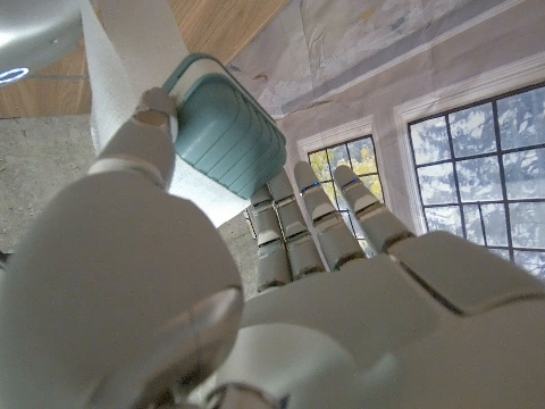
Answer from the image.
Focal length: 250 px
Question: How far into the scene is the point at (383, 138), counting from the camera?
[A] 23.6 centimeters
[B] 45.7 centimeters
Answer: B

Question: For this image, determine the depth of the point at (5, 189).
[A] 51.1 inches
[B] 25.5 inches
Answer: B

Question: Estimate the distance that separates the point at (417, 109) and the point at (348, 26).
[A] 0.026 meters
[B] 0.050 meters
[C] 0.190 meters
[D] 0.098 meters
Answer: C

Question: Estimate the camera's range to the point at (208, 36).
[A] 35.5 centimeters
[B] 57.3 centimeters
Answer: B

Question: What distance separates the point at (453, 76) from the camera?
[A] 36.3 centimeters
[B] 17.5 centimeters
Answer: A

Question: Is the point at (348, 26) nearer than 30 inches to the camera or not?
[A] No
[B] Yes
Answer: B

